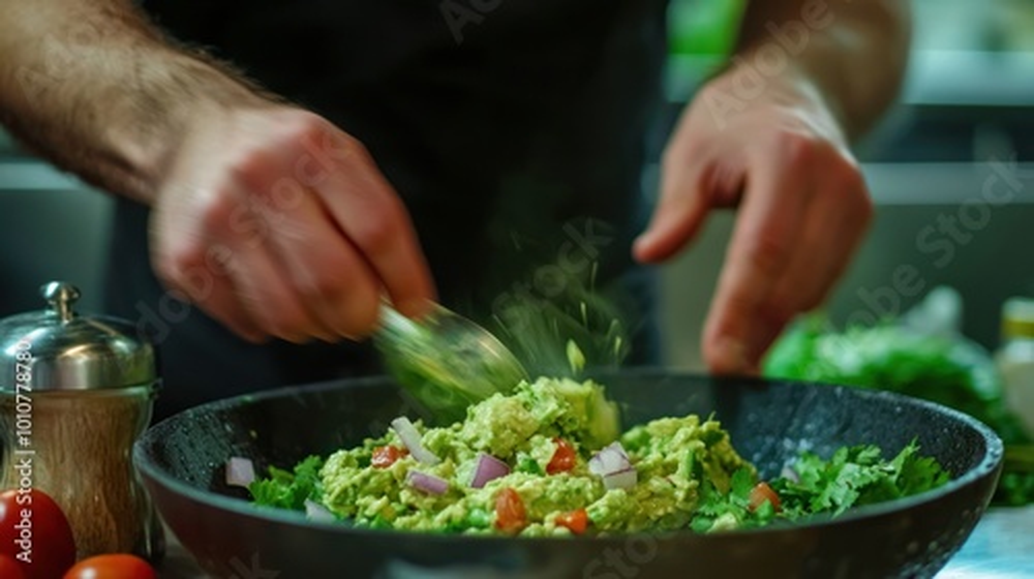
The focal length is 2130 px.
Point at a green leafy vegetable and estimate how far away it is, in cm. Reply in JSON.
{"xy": [819, 489], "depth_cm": 89.2}
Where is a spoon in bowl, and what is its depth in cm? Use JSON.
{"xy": [445, 360], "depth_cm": 93.9}
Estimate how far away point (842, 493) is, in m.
0.88
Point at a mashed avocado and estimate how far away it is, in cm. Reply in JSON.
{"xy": [534, 470], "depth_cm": 86.4}
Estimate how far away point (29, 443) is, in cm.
90.5
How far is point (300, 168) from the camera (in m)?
0.84
